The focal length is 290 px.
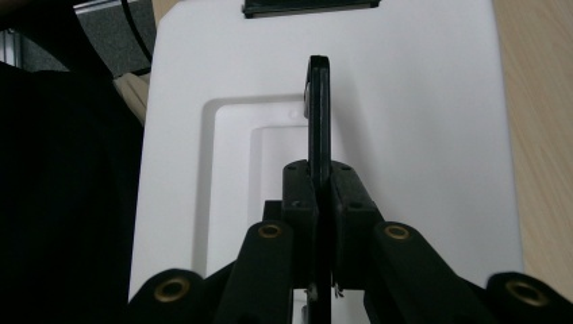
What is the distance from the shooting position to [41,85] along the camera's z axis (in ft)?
1.303

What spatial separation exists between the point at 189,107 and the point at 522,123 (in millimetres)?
383

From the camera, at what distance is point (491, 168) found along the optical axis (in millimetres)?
103

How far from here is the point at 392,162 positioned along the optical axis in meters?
0.118

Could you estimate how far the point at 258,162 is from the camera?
0.456 feet

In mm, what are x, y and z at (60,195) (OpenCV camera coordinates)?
(-264, 39, 341)

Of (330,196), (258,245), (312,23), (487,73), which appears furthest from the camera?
(312,23)

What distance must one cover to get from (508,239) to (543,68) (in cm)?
37.5

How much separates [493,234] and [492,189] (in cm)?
1.5

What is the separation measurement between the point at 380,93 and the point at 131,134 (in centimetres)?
39.5

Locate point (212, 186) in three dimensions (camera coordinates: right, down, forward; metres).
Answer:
(-0.036, 0.012, 0.144)

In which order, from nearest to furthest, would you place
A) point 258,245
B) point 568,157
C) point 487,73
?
point 258,245 < point 487,73 < point 568,157

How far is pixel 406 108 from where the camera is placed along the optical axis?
0.119 metres

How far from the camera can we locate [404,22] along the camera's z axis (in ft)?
0.409

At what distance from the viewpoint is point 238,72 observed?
0.143 meters

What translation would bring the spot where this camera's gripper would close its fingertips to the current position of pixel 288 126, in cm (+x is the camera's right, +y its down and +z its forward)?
(-0.8, -2.3, 2.4)

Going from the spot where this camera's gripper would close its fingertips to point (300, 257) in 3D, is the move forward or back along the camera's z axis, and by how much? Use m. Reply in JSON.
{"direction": "back", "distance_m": 0.036}

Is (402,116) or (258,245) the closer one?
(258,245)

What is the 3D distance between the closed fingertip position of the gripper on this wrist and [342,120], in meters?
0.033

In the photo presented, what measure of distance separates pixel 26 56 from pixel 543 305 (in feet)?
5.460

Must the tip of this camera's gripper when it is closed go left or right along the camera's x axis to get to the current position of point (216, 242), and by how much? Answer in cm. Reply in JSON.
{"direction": "left", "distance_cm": 4.1}

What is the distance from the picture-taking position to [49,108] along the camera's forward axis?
0.380 metres

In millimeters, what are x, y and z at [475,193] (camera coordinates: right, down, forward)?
(67, 11, 104)

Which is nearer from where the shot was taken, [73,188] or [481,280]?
[481,280]

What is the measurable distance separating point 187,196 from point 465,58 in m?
0.133

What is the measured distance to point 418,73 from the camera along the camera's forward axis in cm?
11.9
